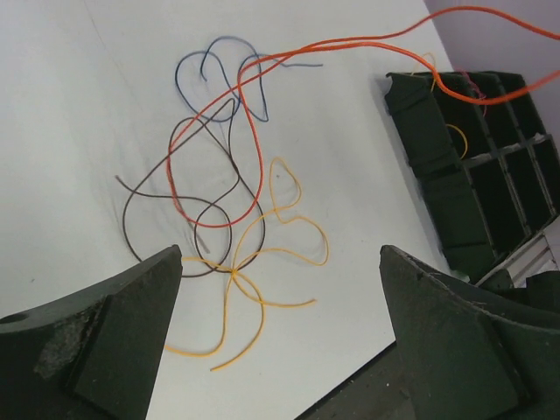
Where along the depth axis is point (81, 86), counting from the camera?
315 mm
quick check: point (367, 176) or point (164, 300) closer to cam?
point (164, 300)
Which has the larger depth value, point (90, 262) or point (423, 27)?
point (423, 27)
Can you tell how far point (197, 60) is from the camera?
388 mm
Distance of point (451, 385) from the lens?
87 mm
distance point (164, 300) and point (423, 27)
767 mm
